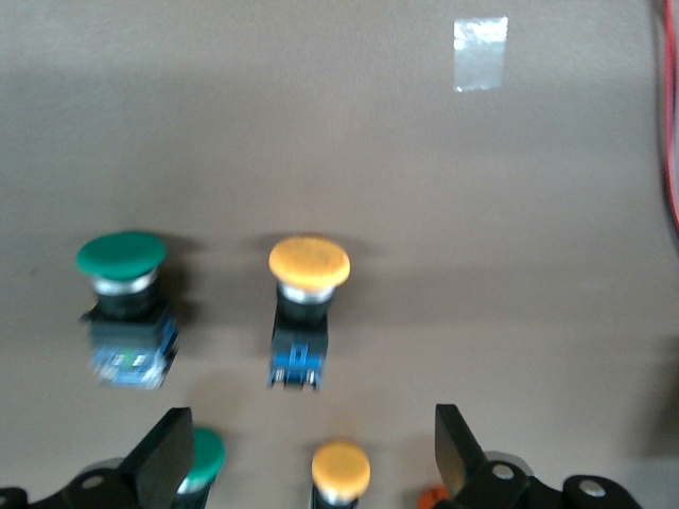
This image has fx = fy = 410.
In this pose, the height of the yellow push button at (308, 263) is 3.5 centimeters.
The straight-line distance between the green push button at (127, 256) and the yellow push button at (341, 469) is 18.8 centimeters.
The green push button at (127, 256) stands 2.8 centimeters high.
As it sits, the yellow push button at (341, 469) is 3.2 centimeters tall.
